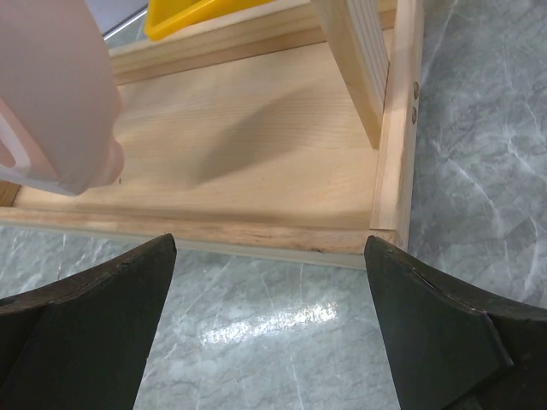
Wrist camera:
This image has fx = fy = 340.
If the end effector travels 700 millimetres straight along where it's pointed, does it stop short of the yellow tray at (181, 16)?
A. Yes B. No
B. No
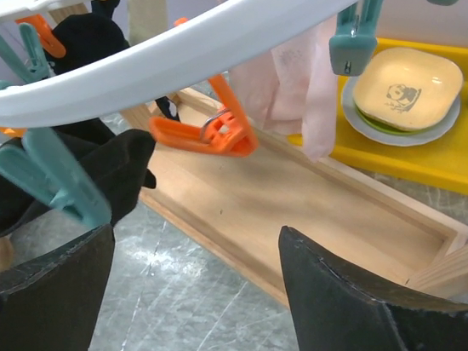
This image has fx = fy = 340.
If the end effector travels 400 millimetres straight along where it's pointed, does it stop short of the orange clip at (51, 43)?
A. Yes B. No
B. No
